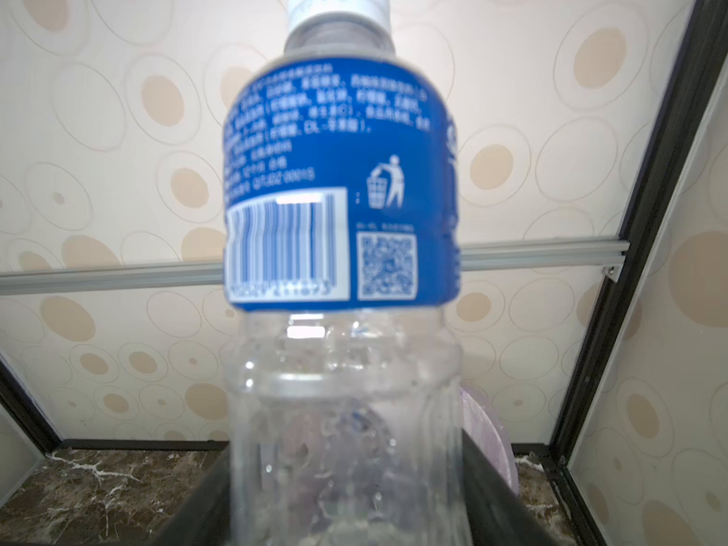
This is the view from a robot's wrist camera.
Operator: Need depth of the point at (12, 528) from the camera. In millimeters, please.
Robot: It's roughly 574 millimeters from the lens.
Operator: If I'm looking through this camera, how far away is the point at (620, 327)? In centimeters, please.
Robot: The camera is 51.1 centimeters from the point at (620, 327).
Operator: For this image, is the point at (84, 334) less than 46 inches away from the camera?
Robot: Yes.
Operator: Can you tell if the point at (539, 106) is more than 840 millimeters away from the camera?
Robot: No.
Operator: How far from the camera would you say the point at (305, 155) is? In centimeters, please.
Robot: 6.7 centimeters or so.
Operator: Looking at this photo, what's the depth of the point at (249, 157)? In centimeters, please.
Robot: It's 7.2 centimeters away.
